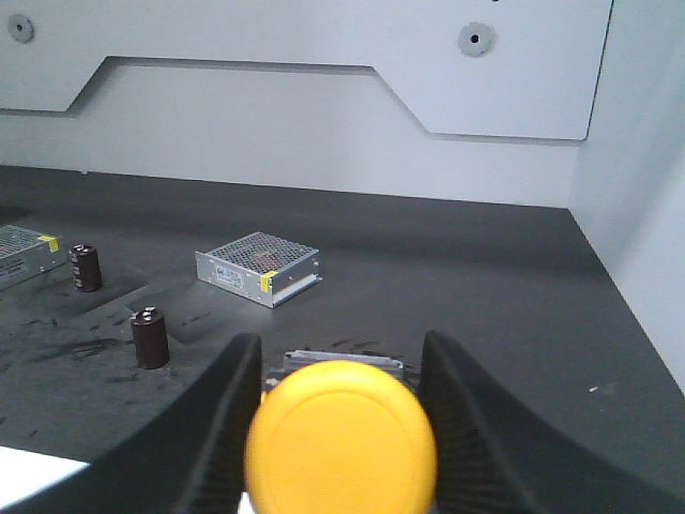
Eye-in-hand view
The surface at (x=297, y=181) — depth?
about 1.073 meters

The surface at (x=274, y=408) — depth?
about 0.099 meters

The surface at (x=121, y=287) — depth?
about 0.659 meters

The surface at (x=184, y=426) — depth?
about 0.080 meters

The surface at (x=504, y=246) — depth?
about 0.807 meters

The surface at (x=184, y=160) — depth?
about 1.103 meters

